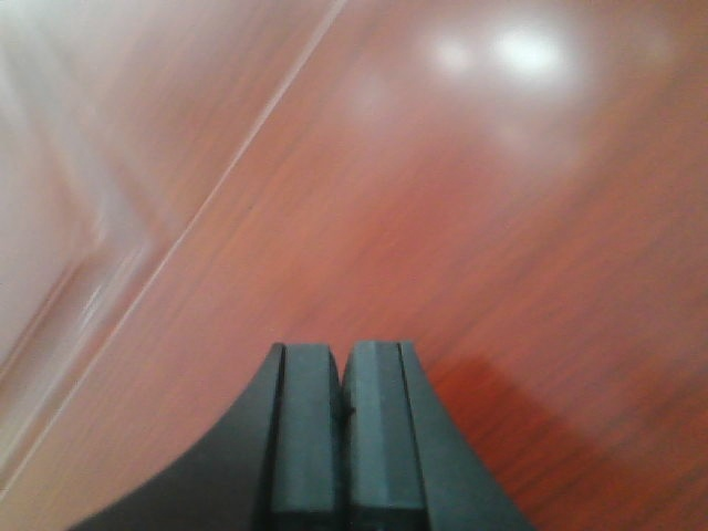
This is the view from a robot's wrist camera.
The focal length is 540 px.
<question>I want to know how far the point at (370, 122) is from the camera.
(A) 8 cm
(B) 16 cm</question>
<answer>B</answer>
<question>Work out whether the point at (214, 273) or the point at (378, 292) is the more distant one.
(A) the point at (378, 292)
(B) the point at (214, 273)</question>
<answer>B</answer>
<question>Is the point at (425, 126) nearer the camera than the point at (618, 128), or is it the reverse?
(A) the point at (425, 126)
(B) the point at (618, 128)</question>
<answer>B</answer>
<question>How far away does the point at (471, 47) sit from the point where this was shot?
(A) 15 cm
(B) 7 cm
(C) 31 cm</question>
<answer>A</answer>
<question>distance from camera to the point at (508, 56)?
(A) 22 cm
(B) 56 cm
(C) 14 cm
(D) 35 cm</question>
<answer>C</answer>
